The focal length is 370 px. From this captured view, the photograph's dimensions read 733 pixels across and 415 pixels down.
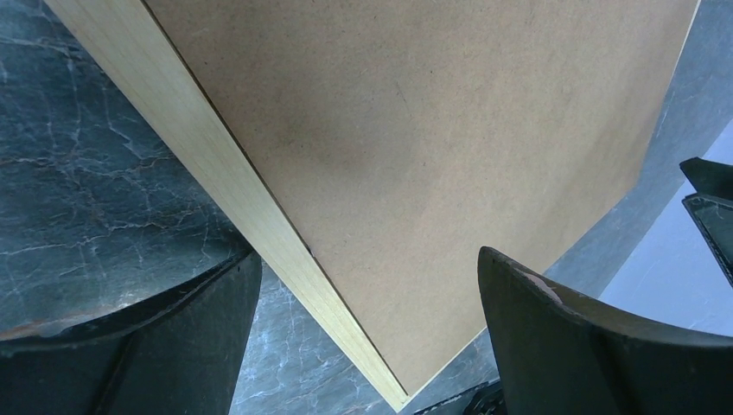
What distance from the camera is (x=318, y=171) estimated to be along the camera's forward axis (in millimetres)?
142

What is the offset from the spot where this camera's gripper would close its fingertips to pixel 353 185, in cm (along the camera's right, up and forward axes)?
(-0.6, 2.8, 0.9)

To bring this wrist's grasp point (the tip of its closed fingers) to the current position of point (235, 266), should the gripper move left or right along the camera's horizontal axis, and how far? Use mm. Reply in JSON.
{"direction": "left", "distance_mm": 42}

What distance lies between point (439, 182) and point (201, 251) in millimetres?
118

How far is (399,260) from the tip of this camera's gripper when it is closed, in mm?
63

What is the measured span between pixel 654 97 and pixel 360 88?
1.086 feet

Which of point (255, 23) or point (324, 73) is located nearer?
point (255, 23)

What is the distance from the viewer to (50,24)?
8.4 centimetres

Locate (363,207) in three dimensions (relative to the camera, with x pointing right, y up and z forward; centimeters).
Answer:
(-0.4, 0.0, 17.0)

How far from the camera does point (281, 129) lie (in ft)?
0.399

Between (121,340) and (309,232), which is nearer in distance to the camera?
(121,340)

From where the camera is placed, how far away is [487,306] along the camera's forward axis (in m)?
0.133

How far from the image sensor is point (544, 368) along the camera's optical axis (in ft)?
0.299

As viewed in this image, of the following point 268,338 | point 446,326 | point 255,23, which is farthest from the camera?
point 446,326

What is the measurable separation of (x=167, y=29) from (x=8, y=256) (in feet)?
0.250

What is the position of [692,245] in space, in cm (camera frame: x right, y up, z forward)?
(58.7, -6.6, 67.8)

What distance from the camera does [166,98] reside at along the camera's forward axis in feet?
0.307

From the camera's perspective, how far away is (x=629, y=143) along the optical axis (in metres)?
0.354

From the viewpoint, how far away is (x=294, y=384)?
0.222m

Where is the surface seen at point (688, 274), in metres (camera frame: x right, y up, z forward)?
(0.577, -0.120, 0.676)

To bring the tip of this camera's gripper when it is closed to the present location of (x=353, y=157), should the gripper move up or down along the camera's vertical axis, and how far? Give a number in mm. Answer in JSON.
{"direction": "up", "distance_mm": 39}

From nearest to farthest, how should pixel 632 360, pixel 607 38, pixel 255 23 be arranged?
pixel 632 360 → pixel 255 23 → pixel 607 38

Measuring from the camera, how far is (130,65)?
86 millimetres

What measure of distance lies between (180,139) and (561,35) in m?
0.195

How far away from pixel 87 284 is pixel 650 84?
401 mm

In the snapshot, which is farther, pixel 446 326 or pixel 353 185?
pixel 446 326

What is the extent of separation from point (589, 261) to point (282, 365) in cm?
48.6
